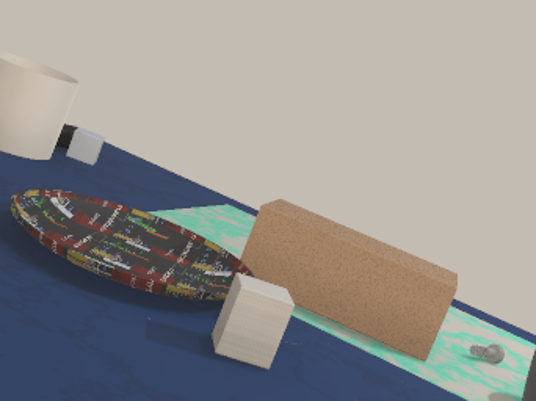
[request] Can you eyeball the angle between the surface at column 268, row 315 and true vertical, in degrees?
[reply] 0°
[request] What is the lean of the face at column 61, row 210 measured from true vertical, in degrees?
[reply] 67°
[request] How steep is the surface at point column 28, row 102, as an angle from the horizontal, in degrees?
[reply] 88°
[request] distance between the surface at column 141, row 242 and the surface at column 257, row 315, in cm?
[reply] 18.7 cm
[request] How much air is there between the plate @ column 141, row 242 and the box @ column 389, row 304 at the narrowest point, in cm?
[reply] 0.7 cm
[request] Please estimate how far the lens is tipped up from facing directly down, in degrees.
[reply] 81°
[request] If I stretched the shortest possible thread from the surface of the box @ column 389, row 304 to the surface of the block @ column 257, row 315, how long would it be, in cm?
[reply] 13.2 cm
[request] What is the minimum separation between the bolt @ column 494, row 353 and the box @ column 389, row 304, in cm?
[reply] 3.2 cm
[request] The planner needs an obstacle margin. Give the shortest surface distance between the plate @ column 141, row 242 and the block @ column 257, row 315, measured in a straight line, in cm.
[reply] 2.4 cm
